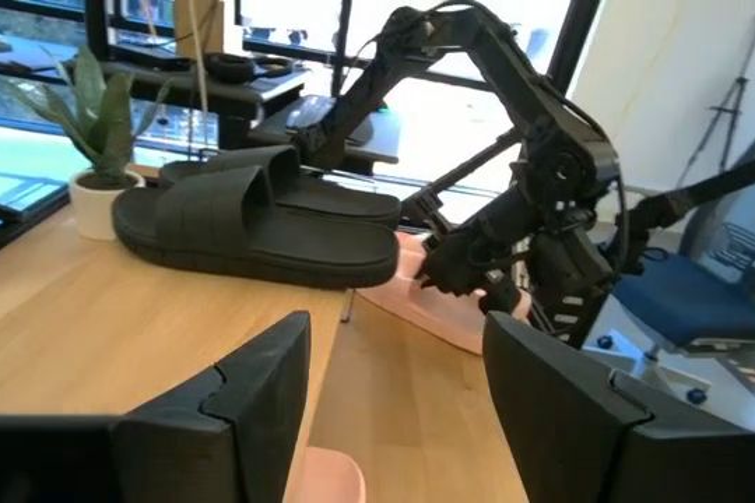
<question>Is the gripper currently to the right of the textured footbed near (318,252), so that it must move left?</question>
<answer>yes</answer>
<question>Which way is the black slide near (206,225) from the gripper, left or right?</question>
<answer>left</answer>
<question>If the hand keeps moving straight where it points, how far until the fingertips are level with the black slide near (206,225)? (in inches) Digits only.</question>
<answer>8.8</answer>
